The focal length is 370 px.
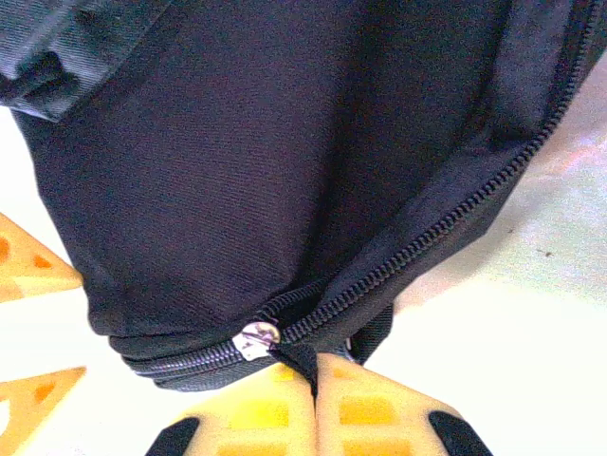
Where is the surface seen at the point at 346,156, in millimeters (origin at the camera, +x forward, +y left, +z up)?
(159, -17, 31)

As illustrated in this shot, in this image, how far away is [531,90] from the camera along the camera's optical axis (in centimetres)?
13.9

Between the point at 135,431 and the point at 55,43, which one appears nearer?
the point at 55,43

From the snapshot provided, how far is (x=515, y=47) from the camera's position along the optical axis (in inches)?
5.66

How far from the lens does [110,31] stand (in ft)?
0.614

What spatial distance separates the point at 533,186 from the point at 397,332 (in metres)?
0.089

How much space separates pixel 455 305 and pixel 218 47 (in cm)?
16.0

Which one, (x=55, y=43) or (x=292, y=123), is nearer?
(x=292, y=123)

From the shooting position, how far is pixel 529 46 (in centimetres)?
14.1

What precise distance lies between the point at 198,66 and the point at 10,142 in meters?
0.259

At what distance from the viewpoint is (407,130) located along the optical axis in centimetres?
15.9

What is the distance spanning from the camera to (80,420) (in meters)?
0.259

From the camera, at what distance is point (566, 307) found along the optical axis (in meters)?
0.150

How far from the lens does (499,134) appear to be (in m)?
0.146

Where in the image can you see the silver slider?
[256, 339]

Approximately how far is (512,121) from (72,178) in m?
0.202

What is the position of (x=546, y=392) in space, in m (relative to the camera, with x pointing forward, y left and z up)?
(0.150, -0.099, -0.067)
